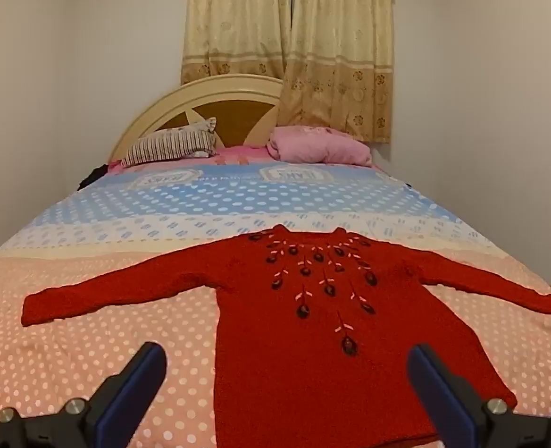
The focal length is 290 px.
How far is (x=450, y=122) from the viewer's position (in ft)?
6.01

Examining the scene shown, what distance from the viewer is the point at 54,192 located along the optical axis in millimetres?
1820

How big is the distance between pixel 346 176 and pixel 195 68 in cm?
135.3

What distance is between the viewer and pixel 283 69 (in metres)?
1.82

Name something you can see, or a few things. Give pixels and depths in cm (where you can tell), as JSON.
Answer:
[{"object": "bed", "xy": [71, 393]}, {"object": "striped pillow", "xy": [172, 147], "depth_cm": 167.6}, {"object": "headboard", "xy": [179, 105], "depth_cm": 185.3}, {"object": "red sweater", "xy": [307, 365], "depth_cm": 30.6}]

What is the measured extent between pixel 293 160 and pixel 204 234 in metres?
0.98

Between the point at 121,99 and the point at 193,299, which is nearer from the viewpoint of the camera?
the point at 193,299

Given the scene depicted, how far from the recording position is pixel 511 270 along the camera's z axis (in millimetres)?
543

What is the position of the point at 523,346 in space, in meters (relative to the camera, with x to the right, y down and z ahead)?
(0.387, 0.174, 0.292)

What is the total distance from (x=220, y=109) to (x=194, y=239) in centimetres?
151.5

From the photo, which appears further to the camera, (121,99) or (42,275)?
(121,99)

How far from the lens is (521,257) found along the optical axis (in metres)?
1.18

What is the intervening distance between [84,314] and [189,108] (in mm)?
1794

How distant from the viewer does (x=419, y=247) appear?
62.1cm

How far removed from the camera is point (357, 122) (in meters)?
1.93

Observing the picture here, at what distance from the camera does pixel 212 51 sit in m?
1.74

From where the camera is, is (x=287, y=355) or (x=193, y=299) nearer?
(x=287, y=355)

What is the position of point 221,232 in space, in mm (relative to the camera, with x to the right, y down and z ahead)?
(-125, 20, 667)
